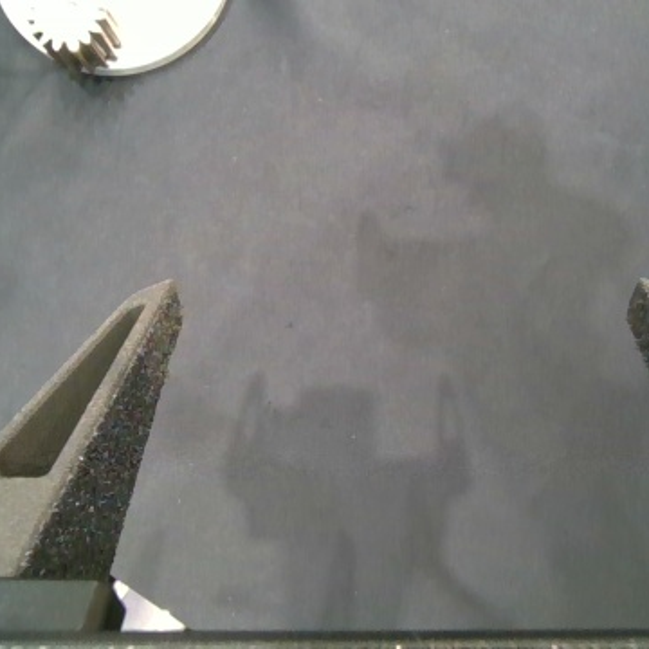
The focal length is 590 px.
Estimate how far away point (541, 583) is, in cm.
32.0
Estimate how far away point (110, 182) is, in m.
0.333
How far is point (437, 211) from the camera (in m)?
0.336
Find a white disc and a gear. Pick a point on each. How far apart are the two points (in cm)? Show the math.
White disc: pixel (159, 29), depth ≈ 33.4 cm
Gear: pixel (92, 53), depth ≈ 31.7 cm
Offset in the image plane ≈ 3.8 cm
Depth offset = 33.4 - 31.7 = 1.7 cm
Distance = √(offset in the image plane² + depth offset²) = √(3.8² + 1.7²) = 4.2 cm
